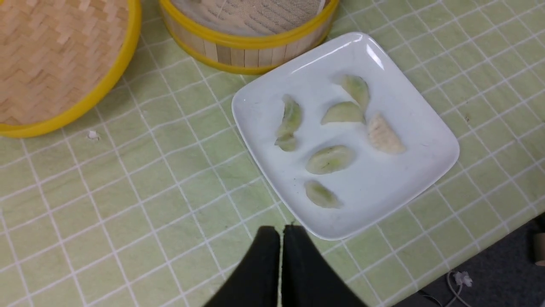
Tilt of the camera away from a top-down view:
21 deg
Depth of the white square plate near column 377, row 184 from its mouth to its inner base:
17mm
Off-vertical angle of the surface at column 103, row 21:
60 deg
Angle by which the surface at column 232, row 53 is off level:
90 deg
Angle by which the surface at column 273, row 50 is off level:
90 deg
